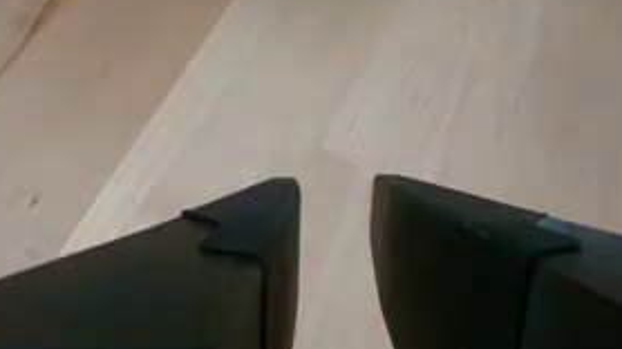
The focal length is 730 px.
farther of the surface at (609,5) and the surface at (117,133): The surface at (609,5).
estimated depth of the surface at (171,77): 22.6 centimetres.
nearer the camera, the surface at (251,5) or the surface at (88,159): The surface at (88,159).
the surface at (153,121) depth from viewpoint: 21.8 centimetres.
